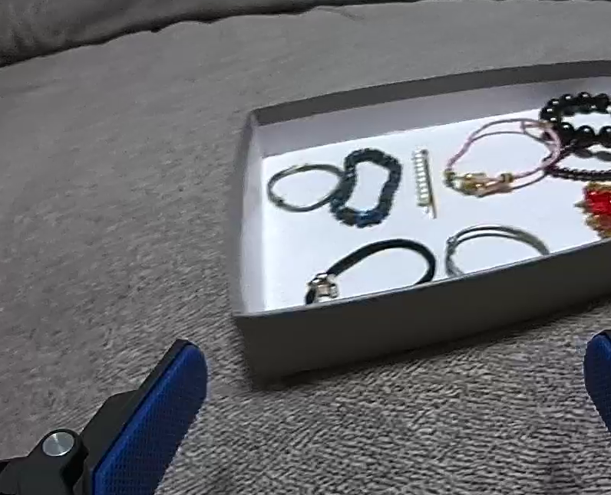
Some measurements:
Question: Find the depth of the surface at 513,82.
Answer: Its depth is about 301 mm.

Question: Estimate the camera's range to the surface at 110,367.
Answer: Around 193 mm.

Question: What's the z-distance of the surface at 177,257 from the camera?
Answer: Looks like 247 mm.

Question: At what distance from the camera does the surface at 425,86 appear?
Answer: It's 303 mm away.

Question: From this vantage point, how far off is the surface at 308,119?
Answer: 310 mm from the camera.

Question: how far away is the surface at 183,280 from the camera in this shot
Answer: 232 mm or so.

